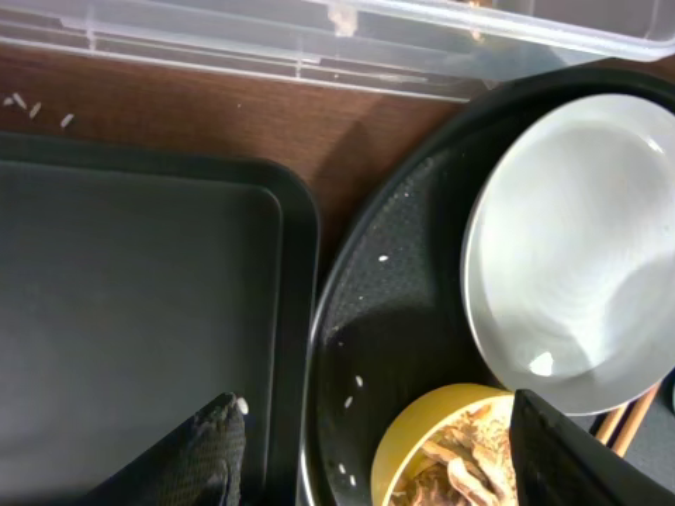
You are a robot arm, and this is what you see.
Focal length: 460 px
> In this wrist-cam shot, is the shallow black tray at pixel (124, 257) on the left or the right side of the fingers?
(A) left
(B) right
A
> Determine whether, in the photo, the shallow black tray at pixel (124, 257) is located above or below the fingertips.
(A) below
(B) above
B
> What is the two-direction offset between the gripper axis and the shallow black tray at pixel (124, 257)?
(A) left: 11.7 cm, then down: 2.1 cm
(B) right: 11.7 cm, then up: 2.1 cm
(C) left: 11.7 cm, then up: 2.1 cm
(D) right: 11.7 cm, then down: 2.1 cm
A
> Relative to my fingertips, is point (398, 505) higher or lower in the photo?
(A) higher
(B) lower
B
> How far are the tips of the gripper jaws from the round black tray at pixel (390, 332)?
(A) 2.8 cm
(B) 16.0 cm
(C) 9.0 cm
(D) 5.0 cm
B
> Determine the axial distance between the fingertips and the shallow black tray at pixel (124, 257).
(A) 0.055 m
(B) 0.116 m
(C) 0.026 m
B
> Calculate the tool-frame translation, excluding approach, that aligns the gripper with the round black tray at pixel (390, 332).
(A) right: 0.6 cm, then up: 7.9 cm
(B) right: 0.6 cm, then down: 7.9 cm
B
